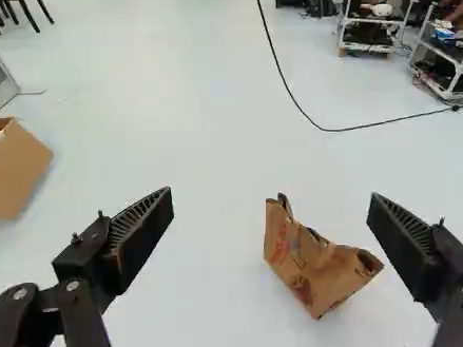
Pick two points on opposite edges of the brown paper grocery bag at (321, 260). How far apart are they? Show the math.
Real span ≈ 36.4 cm
Opposite edges: (269, 199), (351, 295)
Span in pixels = sqrt((351 - 269)^2 + (295 - 199)^2) = 126 px
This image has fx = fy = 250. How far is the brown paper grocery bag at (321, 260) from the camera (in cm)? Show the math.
Depth = focal length * real span / span in pixels = 250 * 36.4 / 126 = 72.2 cm
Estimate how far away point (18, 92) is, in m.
1.868
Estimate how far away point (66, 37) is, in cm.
280.6
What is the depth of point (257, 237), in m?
1.072
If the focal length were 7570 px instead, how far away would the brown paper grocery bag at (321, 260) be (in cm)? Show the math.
Depth = focal length * real span / span in pixels = 7570 * 36.4 / 126 = 2186.9 cm
